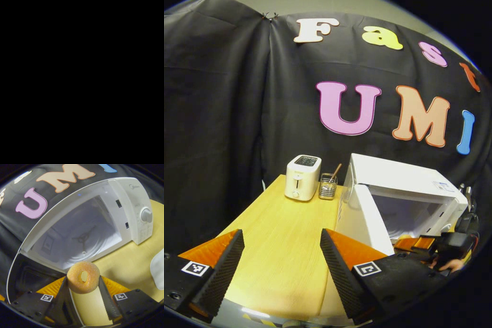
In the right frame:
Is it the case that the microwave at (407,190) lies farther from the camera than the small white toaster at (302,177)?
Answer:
no
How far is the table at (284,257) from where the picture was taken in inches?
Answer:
13 in
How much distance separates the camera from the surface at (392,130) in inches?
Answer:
28 in
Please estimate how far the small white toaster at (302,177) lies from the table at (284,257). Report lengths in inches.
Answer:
13 in
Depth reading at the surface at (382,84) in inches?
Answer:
26 in
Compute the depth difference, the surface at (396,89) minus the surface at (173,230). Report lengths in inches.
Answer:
16 in
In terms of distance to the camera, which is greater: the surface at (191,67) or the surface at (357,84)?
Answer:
the surface at (357,84)
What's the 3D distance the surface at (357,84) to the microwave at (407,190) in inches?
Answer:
24 in
